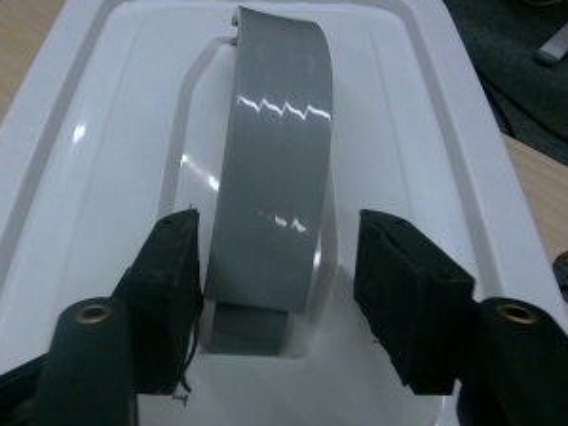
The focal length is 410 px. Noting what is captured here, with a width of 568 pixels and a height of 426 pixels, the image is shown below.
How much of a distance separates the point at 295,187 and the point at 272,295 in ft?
0.09

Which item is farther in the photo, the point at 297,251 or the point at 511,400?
the point at 297,251

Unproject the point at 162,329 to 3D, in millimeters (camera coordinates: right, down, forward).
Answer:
(-21, 20, 70)

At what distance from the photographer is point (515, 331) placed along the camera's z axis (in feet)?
0.21

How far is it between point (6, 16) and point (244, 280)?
1.414 feet

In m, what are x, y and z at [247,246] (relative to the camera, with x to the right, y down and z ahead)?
(-0.009, 0.008, 0.099)

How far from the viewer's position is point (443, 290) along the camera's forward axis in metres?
0.07

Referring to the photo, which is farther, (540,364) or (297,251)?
(297,251)

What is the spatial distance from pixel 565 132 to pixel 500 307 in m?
1.43

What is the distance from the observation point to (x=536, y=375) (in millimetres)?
56

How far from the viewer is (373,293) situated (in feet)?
0.31

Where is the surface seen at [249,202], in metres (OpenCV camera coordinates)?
(-0.008, -0.002, 0.099)

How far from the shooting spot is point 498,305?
72 millimetres

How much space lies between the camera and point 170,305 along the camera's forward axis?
0.227ft

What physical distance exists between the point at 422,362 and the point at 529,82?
1.54m

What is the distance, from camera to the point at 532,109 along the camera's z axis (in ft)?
4.27

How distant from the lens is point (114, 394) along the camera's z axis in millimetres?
47

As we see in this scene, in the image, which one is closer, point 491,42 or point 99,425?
point 99,425

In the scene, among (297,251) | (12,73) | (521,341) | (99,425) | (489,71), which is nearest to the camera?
(99,425)

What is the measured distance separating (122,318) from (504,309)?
6.2 centimetres

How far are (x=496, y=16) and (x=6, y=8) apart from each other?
163.1cm

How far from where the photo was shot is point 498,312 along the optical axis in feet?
0.23

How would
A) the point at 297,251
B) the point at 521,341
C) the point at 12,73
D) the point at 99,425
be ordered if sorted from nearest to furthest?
the point at 99,425 → the point at 521,341 → the point at 297,251 → the point at 12,73
